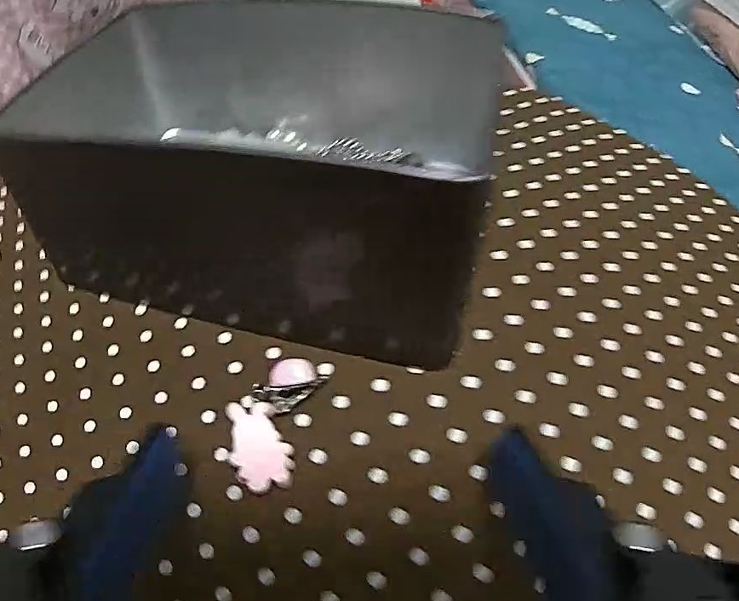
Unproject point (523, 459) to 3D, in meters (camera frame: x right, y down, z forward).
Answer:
(0.030, 0.030, 0.095)

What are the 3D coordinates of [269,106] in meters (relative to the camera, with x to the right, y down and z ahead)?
(-0.040, -0.078, 0.199)

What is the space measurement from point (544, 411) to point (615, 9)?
1310 millimetres

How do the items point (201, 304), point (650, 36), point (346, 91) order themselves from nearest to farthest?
point (201, 304) → point (346, 91) → point (650, 36)

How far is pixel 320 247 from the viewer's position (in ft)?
0.393

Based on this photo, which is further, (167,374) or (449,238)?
(167,374)

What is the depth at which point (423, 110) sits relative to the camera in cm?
18.5

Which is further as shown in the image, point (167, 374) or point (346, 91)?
point (346, 91)

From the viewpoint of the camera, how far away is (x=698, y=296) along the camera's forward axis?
0.547ft

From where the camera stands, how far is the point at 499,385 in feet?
0.483

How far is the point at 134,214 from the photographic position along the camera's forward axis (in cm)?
12.6

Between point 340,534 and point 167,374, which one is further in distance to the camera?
point 167,374

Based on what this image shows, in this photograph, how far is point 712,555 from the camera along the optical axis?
0.111m

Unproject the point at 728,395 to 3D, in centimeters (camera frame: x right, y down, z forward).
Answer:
(11.8, 3.1, 14.1)

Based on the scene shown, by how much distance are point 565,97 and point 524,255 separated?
731mm

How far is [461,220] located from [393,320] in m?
0.040

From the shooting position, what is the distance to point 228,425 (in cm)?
13.9

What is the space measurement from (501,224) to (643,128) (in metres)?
0.716

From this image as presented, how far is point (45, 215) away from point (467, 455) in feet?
0.465

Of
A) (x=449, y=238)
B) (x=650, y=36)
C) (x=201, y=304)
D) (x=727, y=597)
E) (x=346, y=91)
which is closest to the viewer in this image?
(x=727, y=597)

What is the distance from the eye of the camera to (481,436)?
13.7 cm

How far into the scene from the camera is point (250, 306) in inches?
5.76

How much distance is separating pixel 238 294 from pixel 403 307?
0.047 meters
